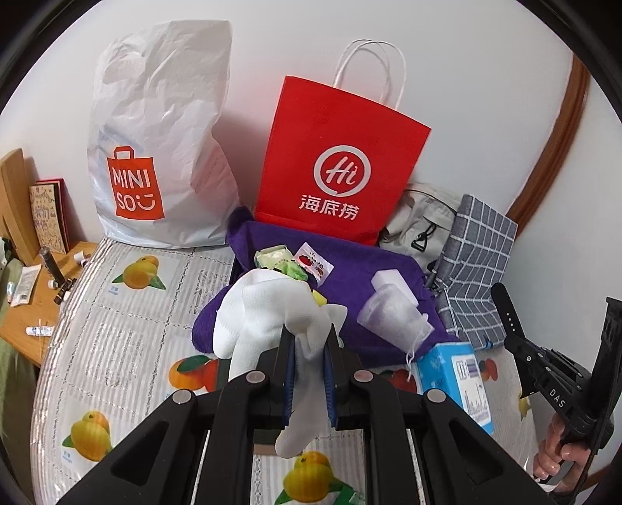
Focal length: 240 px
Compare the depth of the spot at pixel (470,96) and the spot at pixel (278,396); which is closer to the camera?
the spot at pixel (278,396)
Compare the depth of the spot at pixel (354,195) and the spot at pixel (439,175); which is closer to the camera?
the spot at pixel (354,195)
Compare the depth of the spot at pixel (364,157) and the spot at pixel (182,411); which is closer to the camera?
the spot at pixel (182,411)
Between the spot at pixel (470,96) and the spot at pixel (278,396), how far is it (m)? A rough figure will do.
0.59 m
